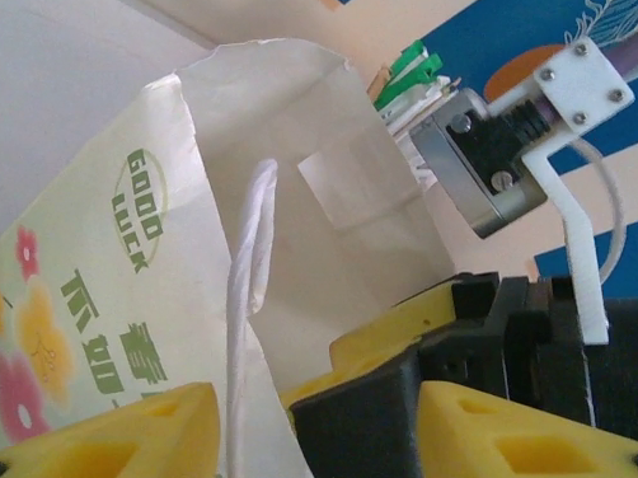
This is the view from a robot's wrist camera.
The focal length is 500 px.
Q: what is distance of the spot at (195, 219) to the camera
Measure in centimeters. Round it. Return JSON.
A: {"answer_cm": 14}
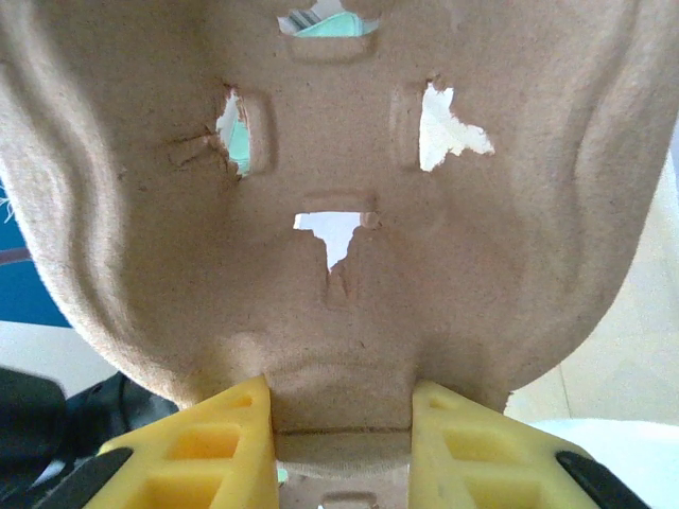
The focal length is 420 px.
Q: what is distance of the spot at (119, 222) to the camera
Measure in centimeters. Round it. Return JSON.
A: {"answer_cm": 7}
